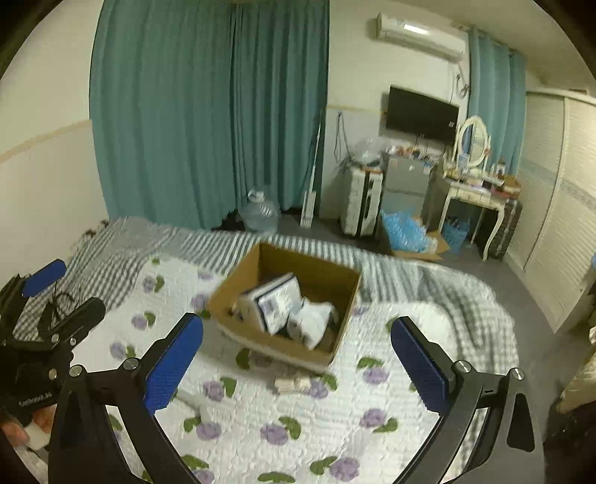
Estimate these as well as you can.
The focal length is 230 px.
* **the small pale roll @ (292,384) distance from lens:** 33.8 centimeters.
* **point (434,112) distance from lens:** 156.7 centimeters.
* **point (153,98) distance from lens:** 91.8 centimeters.
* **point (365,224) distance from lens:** 193.1 centimeters.
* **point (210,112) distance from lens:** 156.9 centimeters.
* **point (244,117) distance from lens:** 195.7 centimeters.
